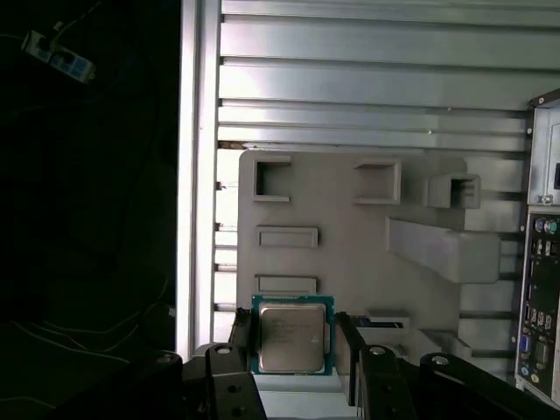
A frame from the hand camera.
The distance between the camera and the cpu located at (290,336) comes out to 15.5 centimetres.
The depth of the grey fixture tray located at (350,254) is 33.2 centimetres.
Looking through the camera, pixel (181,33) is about 32.7 centimetres away.
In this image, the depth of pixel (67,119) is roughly 114.5 centimetres.
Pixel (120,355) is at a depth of 120.6 centimetres.
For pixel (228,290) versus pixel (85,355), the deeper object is pixel (85,355).
